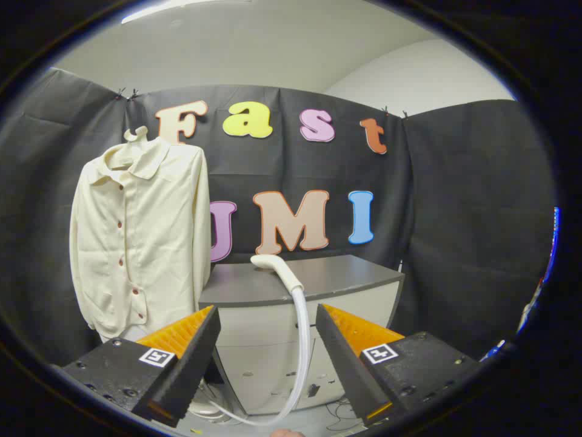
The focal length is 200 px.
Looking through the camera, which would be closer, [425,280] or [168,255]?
[168,255]

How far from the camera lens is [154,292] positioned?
0.34 metres

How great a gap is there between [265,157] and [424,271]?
3.439ft

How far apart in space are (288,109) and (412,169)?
0.81 m

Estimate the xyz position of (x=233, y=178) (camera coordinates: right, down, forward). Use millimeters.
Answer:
(-245, -200, 795)

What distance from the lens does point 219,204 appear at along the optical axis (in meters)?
0.78

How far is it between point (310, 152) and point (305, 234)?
0.44 metres

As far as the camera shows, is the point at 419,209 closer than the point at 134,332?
No

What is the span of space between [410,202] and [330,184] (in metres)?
0.52

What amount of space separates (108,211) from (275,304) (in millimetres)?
480

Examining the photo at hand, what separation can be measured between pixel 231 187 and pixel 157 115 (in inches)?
25.94

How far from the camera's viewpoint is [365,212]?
94.0cm

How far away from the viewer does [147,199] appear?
14.18 inches

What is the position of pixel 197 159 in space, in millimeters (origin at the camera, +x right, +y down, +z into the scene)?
(-225, -167, 421)

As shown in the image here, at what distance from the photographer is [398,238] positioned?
37.72 inches

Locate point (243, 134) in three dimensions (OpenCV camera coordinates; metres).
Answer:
(-0.212, -0.449, 0.809)

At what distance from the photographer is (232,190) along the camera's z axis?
795mm

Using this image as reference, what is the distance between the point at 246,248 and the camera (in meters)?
0.82

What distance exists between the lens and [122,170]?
0.35 meters

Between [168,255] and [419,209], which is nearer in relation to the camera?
[168,255]

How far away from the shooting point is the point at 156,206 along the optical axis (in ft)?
1.20
